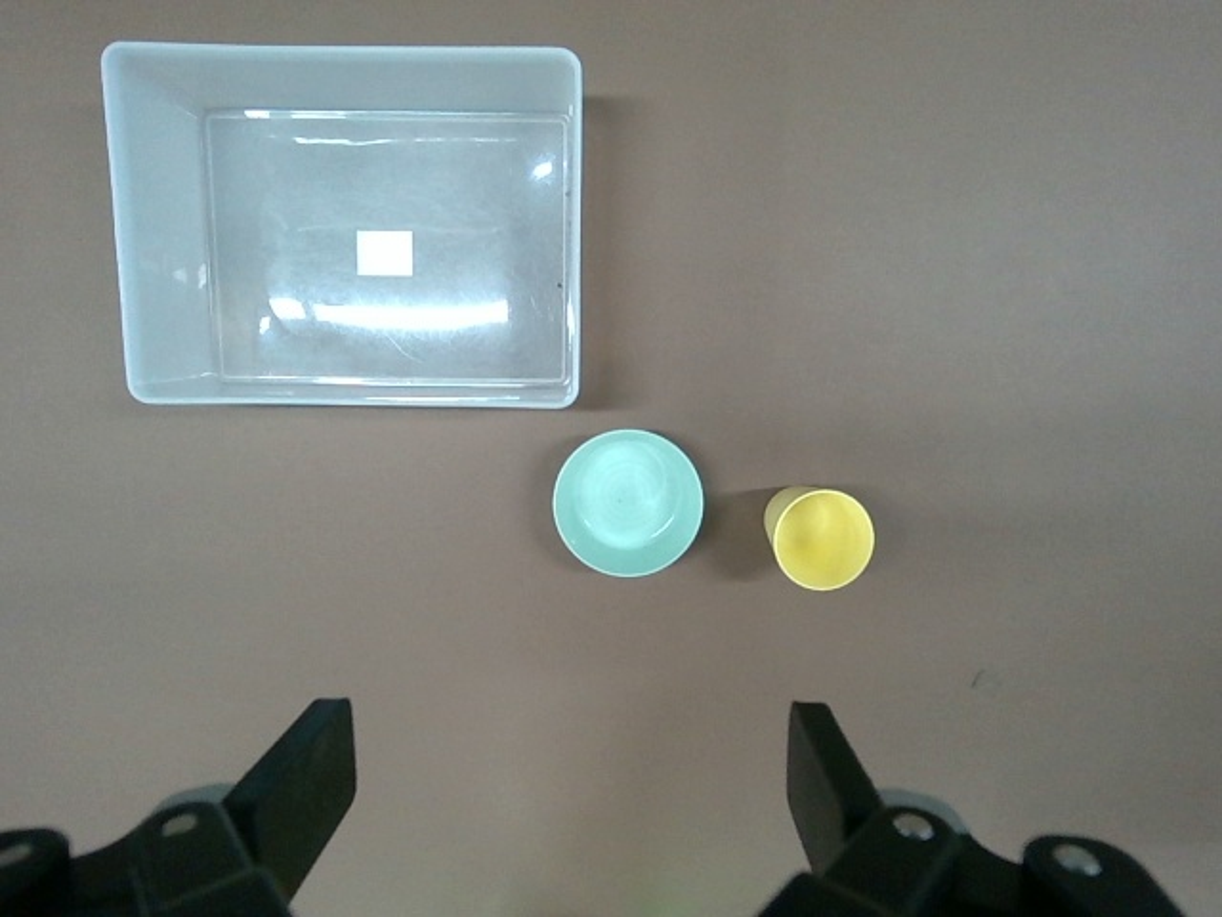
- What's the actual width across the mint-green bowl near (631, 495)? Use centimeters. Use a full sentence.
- To fit around the mint-green bowl near (631, 495), the fingers should spread 12.0 cm.
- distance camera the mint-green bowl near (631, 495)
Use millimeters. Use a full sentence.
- The mint-green bowl near (631, 495) appears at a camera distance of 630 mm.
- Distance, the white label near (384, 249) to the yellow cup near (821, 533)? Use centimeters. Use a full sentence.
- The distance separating the white label near (384, 249) and the yellow cup near (821, 533) is roughly 42.3 cm.
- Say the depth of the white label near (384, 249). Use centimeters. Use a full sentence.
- In camera coordinates, the white label near (384, 249) has a depth of 59.9 cm.
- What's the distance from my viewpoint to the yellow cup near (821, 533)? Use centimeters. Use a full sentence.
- The yellow cup near (821, 533) appears at a camera distance of 59.8 cm.
